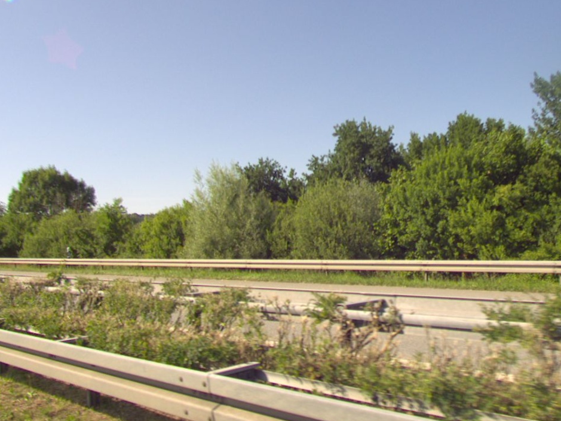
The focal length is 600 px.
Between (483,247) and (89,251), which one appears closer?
(483,247)

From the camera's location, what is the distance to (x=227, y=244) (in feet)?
89.3

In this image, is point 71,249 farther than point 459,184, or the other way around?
point 71,249

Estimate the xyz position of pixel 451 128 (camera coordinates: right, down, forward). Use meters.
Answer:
(14.74, -6.85, 50.67)

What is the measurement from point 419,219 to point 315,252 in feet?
16.2

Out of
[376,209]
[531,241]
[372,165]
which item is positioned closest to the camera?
[531,241]

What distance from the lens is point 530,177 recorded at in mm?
19927

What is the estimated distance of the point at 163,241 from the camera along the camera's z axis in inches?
1351

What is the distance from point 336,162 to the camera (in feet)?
144

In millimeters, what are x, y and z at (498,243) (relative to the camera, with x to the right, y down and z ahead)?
(7300, 1075, 19411)

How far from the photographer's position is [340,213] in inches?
975

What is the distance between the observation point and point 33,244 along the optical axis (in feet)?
150

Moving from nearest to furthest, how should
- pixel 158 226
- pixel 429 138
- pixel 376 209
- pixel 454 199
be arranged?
1. pixel 454 199
2. pixel 376 209
3. pixel 158 226
4. pixel 429 138

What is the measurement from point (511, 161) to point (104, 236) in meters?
28.8

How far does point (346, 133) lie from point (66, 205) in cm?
4761

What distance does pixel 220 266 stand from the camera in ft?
80.1

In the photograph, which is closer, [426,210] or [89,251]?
[426,210]

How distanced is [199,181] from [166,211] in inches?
325

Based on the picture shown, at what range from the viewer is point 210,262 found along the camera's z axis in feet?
81.1

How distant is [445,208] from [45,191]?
65.7 metres

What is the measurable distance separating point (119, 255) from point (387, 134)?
63.4 ft

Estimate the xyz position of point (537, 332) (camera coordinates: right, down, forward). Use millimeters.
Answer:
(1510, 693, 3359)

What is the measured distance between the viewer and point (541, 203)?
19423mm
